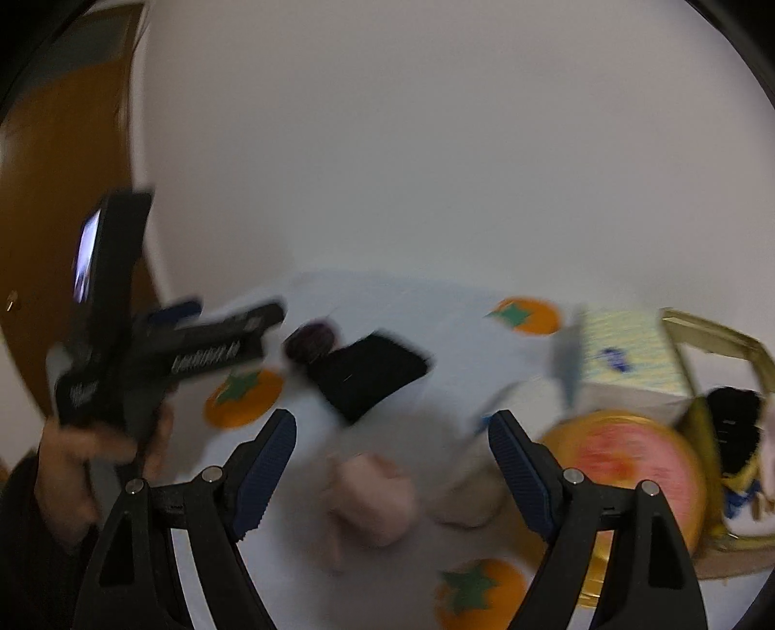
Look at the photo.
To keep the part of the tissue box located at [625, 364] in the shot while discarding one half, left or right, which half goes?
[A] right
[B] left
B
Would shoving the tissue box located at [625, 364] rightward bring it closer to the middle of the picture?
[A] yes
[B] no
B
